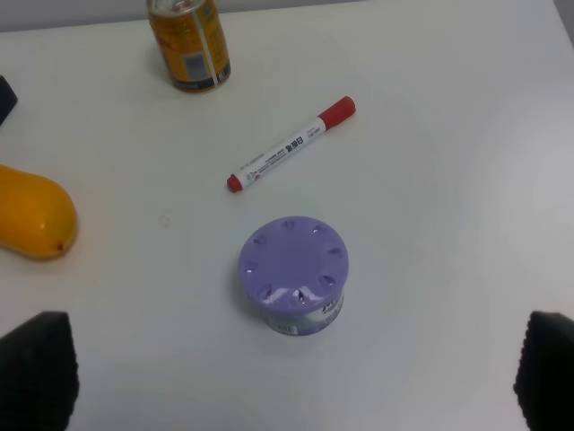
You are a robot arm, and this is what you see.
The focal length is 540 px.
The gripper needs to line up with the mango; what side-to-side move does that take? 0.192 m to the left.
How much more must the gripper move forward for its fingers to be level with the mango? 0.288 m.
